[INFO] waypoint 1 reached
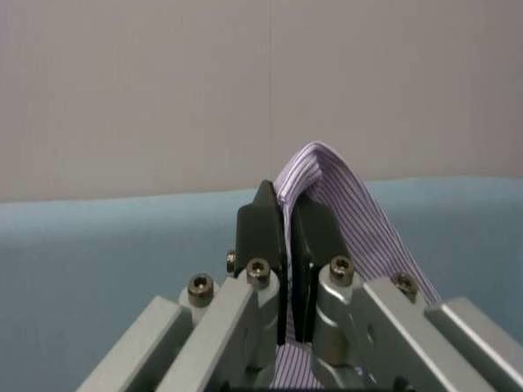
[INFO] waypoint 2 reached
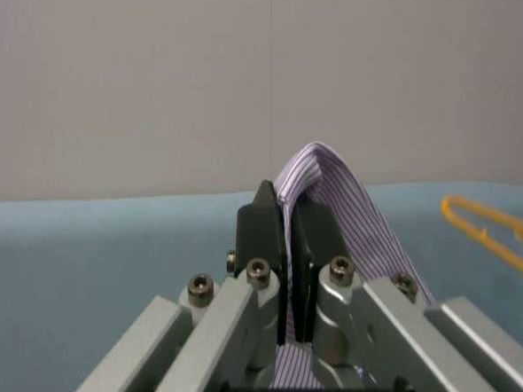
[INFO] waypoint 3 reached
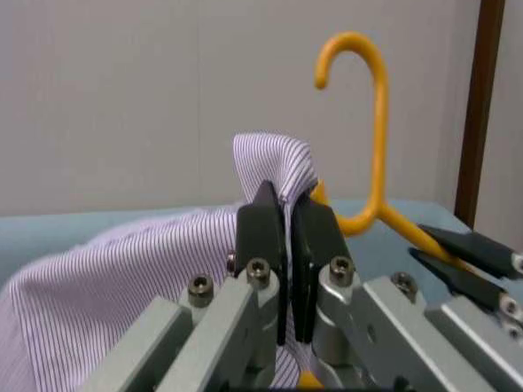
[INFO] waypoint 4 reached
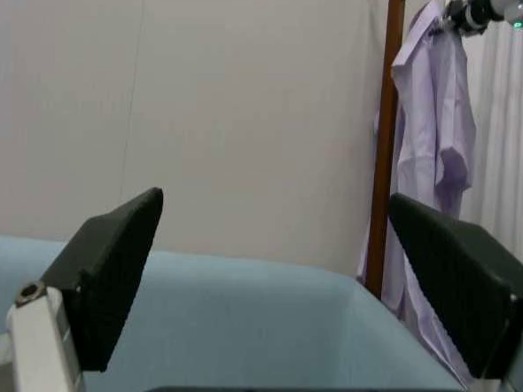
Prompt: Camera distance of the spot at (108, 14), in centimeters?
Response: Around 56.9 centimeters.

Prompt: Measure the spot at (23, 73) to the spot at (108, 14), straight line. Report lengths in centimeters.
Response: Around 17.7 centimeters.

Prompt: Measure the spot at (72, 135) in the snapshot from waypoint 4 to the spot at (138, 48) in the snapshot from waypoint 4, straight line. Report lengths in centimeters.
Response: Around 19.0 centimeters.

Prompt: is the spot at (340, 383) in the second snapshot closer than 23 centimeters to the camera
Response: Yes.

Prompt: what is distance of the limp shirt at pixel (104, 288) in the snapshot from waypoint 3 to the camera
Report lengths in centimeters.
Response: Around 15.1 centimeters.

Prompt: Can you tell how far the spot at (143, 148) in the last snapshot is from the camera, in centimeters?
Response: Around 61.0 centimeters.

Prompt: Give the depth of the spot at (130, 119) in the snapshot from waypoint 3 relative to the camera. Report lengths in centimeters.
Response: Around 59.9 centimeters.

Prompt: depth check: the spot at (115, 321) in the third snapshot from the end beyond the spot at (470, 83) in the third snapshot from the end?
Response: No.

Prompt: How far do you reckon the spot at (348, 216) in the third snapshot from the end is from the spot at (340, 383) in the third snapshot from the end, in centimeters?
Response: Around 8.2 centimeters.

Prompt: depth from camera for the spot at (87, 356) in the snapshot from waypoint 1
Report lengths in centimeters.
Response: Around 56.0 centimeters.

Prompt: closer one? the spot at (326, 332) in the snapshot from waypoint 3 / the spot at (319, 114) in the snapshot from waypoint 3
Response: The spot at (326, 332) in the snapshot from waypoint 3.

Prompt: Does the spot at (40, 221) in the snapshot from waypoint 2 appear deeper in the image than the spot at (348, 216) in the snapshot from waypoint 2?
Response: Yes.

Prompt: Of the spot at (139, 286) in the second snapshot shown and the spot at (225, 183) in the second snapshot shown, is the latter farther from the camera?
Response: Yes.

